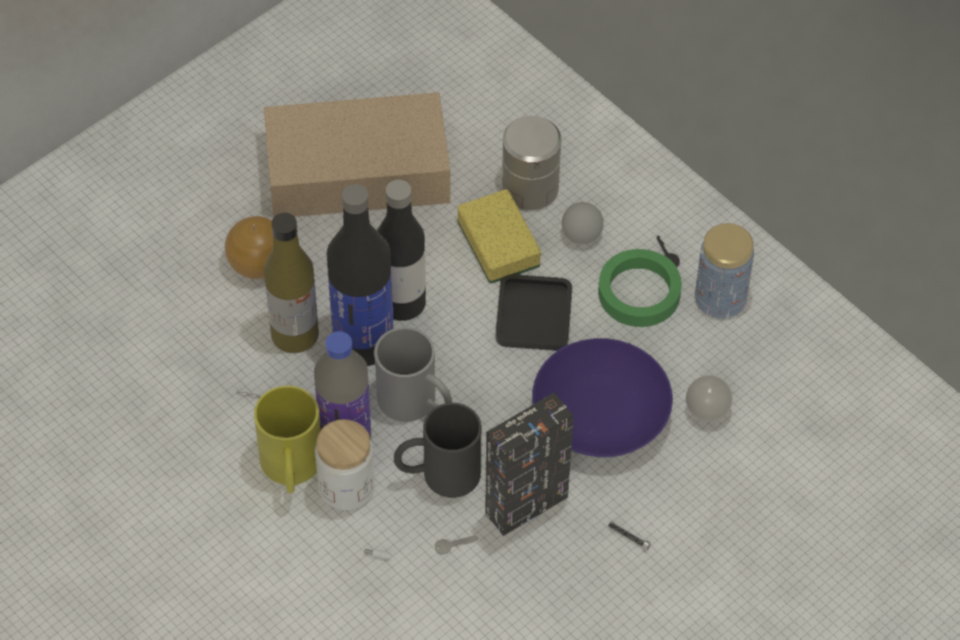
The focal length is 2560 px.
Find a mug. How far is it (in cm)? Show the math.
Pixel: (407, 375)
Opposite edges: (390, 330), (420, 418)
Size in the image = √((420 − 390)² + (418 − 330)²) = 93 px
Real size ≈ 11.6 cm
Depth = focal length × real size ÷ size in the image = 2560 × 11.6 ÷ 93 = 319.3 cm
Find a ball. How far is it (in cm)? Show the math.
Pixel: (709, 398)
Opposite edges: (692, 382), (725, 414)
Size in the image = √((725 − 692)² + (414 − 382)²) = 46 px
Real size ≈ 5.5 cm
Depth = focal length × real size ÷ size in the image = 2560 × 5.5 ÷ 46 = 306.1 cm
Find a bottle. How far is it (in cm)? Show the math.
Pixel: (290, 289)
Opposite edges: (265, 285), (314, 280)
Size in the image = √((314 − 265)² + (285 − 280)²) = 49 px
Real size ≈ 6.0 cm
Depth = focal length × real size ÷ size in the image = 2560 × 6.0 ÷ 49 = 313.5 cm
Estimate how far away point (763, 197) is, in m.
4.163
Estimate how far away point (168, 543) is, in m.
3.012
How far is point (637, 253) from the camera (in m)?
3.224
